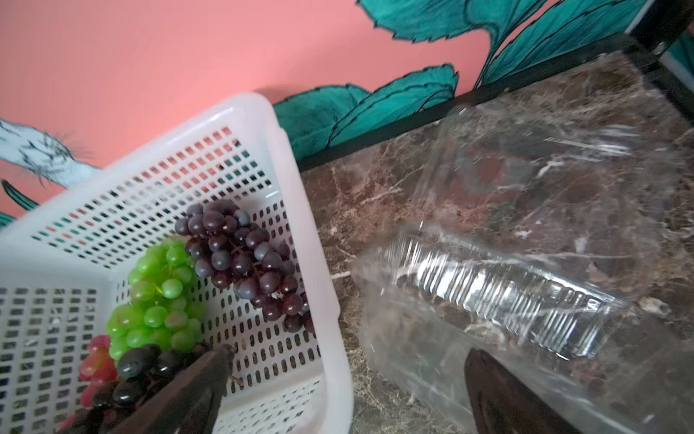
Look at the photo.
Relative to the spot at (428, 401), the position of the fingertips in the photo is higher.
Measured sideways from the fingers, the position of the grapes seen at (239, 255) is 10 centimeters to the left.
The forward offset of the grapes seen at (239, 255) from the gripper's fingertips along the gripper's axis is 13 centimeters.
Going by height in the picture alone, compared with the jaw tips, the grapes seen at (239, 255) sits higher.
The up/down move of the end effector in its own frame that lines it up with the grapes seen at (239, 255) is 4 centimeters down.
